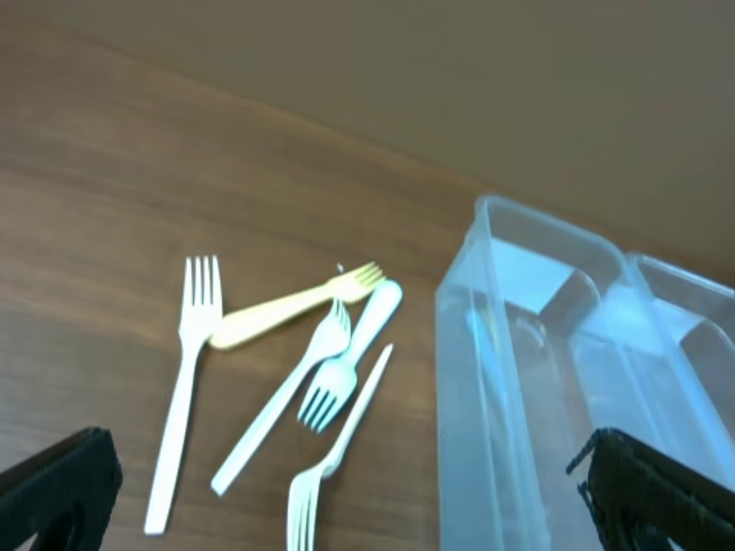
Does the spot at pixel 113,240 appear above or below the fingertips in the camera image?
above

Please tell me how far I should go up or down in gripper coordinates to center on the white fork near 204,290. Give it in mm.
86 down

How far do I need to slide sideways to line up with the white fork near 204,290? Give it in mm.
103 to the left

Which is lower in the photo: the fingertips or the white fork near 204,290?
the fingertips

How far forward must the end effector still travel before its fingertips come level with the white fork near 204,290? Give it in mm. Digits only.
230

